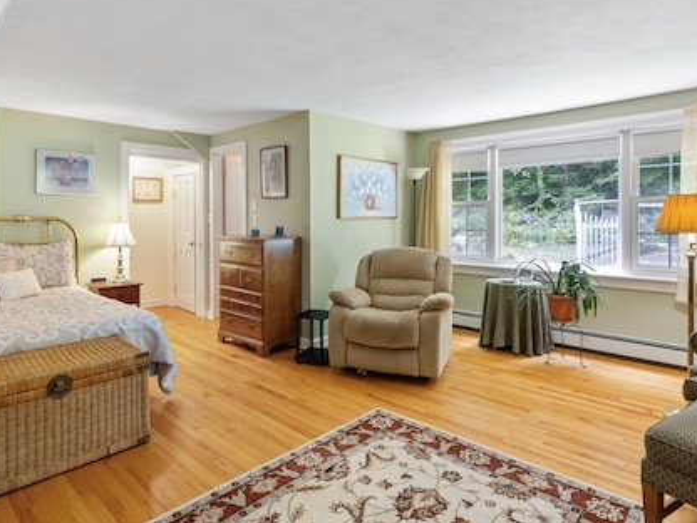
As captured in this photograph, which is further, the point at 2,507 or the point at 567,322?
the point at 567,322

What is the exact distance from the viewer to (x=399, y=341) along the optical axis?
3488 millimetres

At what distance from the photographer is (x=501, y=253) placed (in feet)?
16.8

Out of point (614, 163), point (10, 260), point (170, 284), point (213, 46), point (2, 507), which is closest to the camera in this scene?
point (2, 507)

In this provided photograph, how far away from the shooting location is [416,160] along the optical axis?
18.4 feet

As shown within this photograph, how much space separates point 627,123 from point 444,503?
12.2 ft

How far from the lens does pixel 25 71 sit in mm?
2880

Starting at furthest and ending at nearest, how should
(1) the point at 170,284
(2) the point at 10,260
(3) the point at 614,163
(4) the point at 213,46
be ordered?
(1) the point at 170,284 > (3) the point at 614,163 > (2) the point at 10,260 > (4) the point at 213,46

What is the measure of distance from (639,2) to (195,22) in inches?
86.8

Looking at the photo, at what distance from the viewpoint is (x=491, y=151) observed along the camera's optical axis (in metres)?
5.04

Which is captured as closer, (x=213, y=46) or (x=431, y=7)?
(x=431, y=7)

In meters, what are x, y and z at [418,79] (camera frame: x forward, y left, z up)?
(3.36, -0.52, 1.39)

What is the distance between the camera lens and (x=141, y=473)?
91.4 inches

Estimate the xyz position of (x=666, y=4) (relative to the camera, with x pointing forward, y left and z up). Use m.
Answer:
(2.18, -1.53, 1.25)

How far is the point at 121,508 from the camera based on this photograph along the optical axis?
2.05 m

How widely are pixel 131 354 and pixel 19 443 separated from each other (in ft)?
2.01

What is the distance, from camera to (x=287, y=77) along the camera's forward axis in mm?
3217

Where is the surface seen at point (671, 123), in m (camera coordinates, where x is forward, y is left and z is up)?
(3.97, -2.77, 1.21)

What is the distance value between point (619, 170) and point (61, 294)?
16.5 feet

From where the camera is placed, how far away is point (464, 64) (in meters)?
3.02

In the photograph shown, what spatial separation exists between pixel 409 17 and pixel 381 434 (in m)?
2.32

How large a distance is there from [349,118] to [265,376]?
2670 mm

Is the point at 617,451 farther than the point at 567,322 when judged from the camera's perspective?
No
